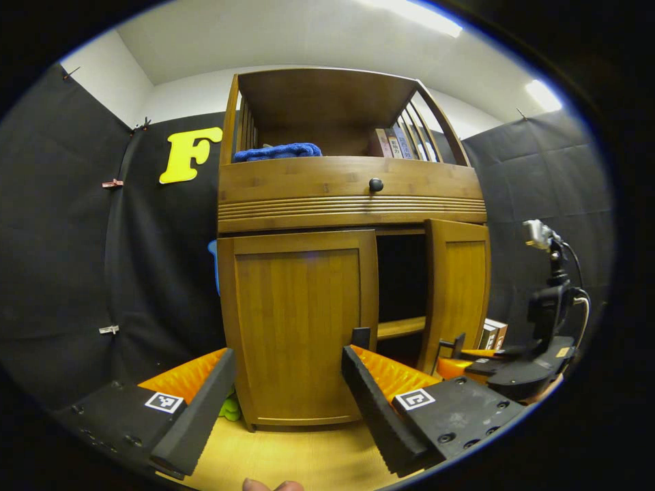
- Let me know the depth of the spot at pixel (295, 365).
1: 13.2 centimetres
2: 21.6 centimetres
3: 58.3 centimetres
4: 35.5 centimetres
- 4
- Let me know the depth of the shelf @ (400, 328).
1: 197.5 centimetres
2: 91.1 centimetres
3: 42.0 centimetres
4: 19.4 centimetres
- 3
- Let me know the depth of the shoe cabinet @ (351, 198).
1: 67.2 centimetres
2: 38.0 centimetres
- 2
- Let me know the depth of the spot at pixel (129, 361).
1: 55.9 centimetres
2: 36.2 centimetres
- 1
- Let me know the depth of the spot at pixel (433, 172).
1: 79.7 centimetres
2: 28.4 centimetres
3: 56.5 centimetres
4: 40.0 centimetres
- 4
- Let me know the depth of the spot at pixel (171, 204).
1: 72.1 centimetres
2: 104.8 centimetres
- 1
